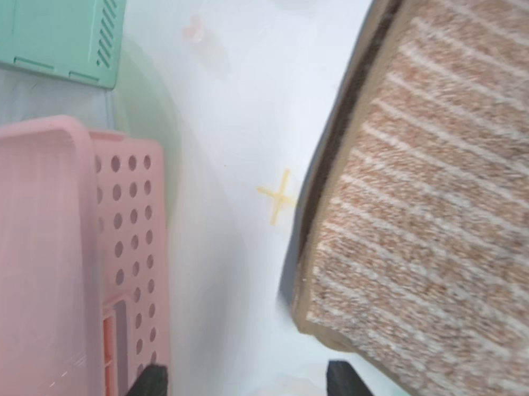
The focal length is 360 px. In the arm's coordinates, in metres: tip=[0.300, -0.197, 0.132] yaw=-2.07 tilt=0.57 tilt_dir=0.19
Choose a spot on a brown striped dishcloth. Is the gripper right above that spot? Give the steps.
Brown striped dishcloth: pixel (510, 94)
Spot straight below the gripper: (329, 241)
Error right in the image ≈ 0.086 m
Error up in the image ≈ 0.076 m
Image right, in the arm's axes = (cos(yaw), sin(yaw)) = (cos(-2.07), sin(-2.07)) = (-0.479, -0.878)
Image up, in the arm's axes = (-sin(yaw), cos(yaw)) = (0.878, -0.479)
Move = error right × image right + error up × image up = 0.086 × (-0.479, -0.878) + 0.076 × (0.878, -0.479) = (0.026, -0.112) m
New position = tip + move = (0.300, -0.197) + (0.026, -0.112) = (0.326, -0.309) m
Length of the move = √(0.026² + (-0.112)²) = 0.115 m
Lined up (within 0.02 m)? 0.115 ≥ 0.02, so no
